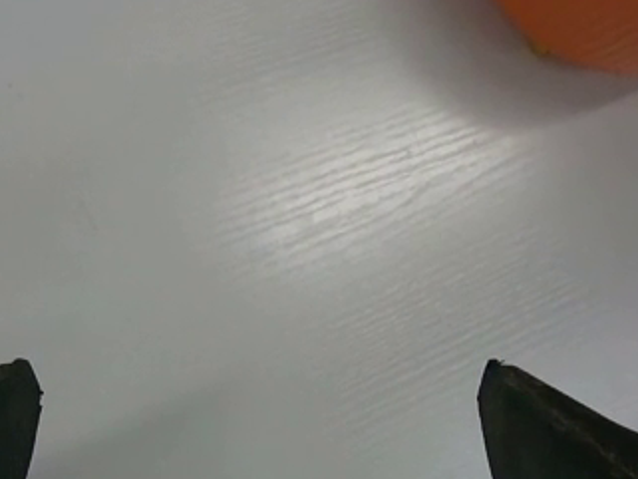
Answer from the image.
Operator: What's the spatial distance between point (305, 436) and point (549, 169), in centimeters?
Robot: 16.2
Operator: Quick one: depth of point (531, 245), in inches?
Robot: 14.0
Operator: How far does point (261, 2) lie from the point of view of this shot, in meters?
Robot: 0.336
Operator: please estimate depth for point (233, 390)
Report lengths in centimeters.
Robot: 32.4
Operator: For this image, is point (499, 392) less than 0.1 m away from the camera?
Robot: no
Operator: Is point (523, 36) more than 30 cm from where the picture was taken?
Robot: yes
